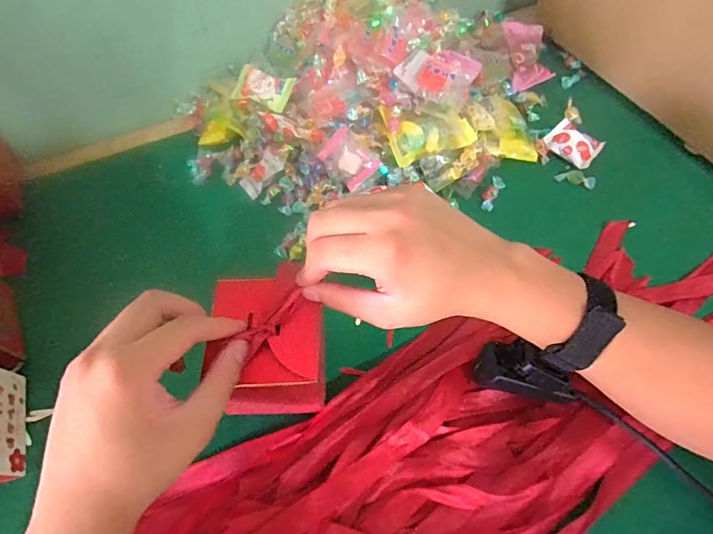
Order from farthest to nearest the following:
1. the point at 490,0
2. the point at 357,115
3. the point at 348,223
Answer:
the point at 490,0 → the point at 357,115 → the point at 348,223

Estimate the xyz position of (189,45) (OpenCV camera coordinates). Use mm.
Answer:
(-193, -256, 500)

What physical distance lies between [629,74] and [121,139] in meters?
0.633

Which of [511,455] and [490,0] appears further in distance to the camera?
[490,0]

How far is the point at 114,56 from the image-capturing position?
1.593 feet

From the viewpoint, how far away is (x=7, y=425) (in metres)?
0.329

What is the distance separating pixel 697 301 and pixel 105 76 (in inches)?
25.92

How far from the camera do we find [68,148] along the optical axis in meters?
0.511

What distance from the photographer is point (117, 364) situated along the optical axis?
22.6 cm

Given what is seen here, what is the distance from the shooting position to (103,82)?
1.629 ft

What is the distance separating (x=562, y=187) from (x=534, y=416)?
27.0cm

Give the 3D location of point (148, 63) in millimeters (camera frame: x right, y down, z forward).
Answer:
(-243, -237, 503)

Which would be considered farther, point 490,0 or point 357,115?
point 490,0

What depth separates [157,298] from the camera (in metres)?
0.267

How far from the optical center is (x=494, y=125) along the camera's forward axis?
484mm

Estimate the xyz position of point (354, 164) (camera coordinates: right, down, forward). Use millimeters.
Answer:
(-2, -104, 444)

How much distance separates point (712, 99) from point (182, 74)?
1.949 feet

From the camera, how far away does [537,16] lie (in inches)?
25.14

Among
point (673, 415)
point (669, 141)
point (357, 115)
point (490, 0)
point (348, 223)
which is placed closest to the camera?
point (348, 223)

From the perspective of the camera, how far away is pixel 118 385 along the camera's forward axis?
0.221 m

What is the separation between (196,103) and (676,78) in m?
0.558

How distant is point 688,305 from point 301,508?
15.33 inches
